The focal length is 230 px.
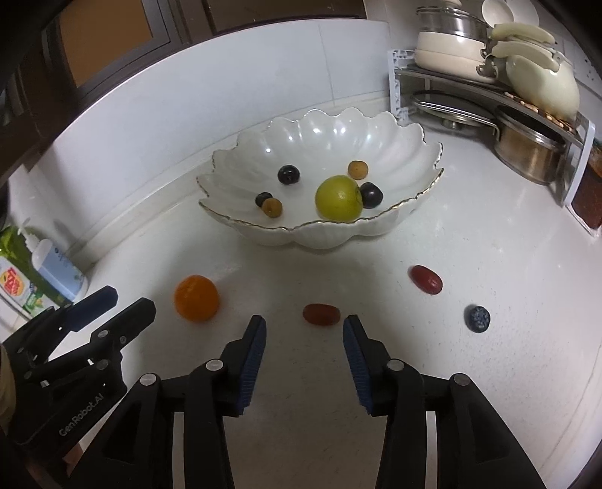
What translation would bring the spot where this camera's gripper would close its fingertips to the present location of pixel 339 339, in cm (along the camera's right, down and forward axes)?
(2.7, 2.7, 4.4)

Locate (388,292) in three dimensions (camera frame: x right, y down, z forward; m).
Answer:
(0.073, 0.029, 0.190)

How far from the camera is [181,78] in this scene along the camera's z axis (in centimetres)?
24.0

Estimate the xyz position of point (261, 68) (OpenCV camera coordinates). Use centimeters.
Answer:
(-7.2, -32.1, 28.9)

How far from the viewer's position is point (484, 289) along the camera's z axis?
0.17 metres

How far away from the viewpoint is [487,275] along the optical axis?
17.3 centimetres

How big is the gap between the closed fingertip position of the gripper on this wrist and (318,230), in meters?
0.07

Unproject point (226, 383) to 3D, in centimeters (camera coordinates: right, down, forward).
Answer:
(-2.8, 4.4, 7.0)

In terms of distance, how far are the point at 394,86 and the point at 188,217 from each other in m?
0.46

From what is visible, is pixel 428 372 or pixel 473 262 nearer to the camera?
pixel 428 372

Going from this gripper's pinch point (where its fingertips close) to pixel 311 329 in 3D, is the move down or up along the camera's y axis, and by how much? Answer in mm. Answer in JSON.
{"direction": "down", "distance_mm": 21}

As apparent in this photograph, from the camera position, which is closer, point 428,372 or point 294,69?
point 428,372

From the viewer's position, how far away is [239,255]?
251mm

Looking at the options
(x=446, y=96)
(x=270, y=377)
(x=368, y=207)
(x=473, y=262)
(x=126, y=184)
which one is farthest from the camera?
(x=446, y=96)

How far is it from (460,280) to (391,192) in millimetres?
125

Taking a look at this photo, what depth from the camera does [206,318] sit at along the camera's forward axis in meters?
0.20

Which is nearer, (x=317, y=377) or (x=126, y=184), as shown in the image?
(x=317, y=377)

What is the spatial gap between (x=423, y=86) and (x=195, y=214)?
58.6 centimetres

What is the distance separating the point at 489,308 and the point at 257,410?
213mm

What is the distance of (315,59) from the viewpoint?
1.020 feet

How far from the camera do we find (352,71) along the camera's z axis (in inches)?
13.97

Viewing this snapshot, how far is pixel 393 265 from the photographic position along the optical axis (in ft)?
0.67

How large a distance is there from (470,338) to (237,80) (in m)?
0.46

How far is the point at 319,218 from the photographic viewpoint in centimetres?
25.0

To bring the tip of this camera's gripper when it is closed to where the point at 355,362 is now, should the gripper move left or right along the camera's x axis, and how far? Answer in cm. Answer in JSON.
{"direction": "right", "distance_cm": 2.0}

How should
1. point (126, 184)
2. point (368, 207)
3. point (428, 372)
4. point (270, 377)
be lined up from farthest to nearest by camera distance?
point (126, 184) > point (368, 207) > point (270, 377) > point (428, 372)

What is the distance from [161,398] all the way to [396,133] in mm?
353
